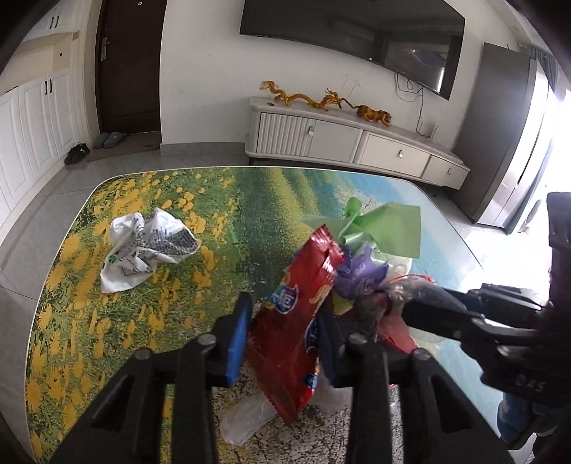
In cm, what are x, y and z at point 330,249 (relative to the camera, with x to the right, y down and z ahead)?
(2.5, 0.5, 11.5)

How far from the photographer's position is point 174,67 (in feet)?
2.904

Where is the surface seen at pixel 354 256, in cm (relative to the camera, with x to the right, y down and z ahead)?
(4.4, 0.9, 12.9)

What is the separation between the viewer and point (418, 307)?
0.344ft

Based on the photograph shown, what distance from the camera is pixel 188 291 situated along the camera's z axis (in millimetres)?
162

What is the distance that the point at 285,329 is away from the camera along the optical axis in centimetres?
10.0

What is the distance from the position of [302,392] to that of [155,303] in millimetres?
129

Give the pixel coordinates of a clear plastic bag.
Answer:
(246, 417)

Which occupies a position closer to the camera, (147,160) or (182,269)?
(182,269)

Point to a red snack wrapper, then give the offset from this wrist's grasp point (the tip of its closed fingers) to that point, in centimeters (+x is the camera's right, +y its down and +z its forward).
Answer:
(296,321), offset (0.7, 0.4, -3.1)

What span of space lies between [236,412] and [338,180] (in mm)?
322

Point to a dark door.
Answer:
[128,64]

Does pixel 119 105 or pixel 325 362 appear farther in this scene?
pixel 119 105

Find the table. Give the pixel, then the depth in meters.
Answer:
(107,339), 0.115 meters

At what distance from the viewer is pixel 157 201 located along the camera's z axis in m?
0.232

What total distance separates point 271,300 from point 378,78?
1.595 metres

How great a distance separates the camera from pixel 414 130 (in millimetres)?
1356

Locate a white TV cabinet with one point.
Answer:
[342, 139]

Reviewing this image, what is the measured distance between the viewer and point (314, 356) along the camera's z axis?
3.57 inches

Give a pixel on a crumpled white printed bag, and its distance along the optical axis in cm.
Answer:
(146, 246), 13.6 cm

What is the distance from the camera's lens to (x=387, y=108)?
122.6cm

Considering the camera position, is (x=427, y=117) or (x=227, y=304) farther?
(x=427, y=117)

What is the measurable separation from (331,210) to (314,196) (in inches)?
1.24
